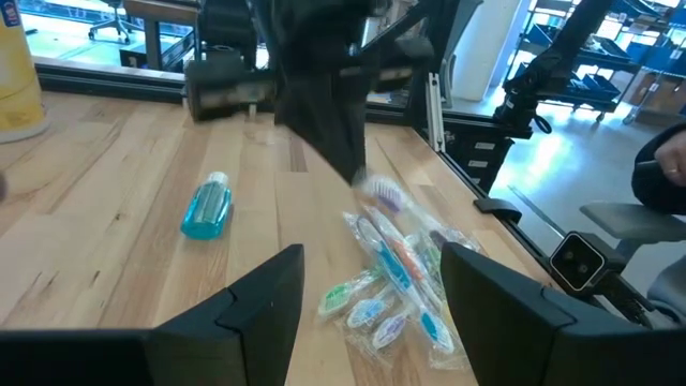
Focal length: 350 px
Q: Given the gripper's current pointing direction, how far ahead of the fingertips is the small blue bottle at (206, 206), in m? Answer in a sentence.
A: Projected onto the approach axis, the distance from the fingertips to the small blue bottle at (206, 206) comes to 0.205 metres.
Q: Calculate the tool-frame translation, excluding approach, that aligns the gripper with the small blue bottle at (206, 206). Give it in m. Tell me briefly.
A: You'd move 0.141 metres left and 0.065 metres down.
